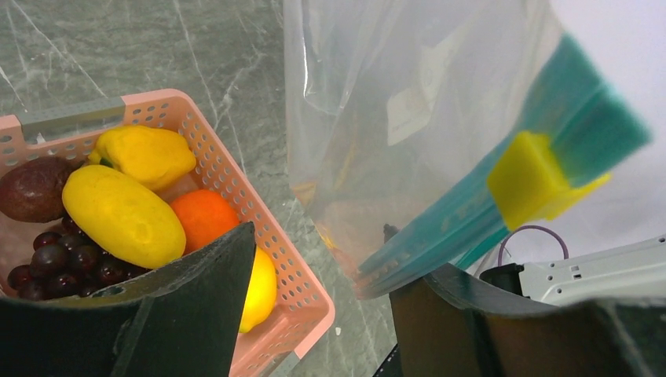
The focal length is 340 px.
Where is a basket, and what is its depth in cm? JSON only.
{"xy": [278, 342], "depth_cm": 35.0}
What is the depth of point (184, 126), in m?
0.38
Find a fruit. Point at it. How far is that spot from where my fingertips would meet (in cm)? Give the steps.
Where the fingertips would meet: pixel (318, 230), depth ≈ 14.9 cm
Fruit: pixel (33, 182), depth ≈ 27.3 cm
Ahead = object depth - fingertip depth = 27.3 - 14.9 = 12.4 cm
Right of the fingertips ≈ -23.8 cm
Down from the fingertips ≈ -2.4 cm
Total distance = sqrt(ahead^2 + right^2 + down^2) = sqrt(12.4^2 + (-23.8)^2 + (-2.4)^2) = 26.9 cm
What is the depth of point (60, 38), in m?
0.40
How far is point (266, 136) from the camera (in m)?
0.52
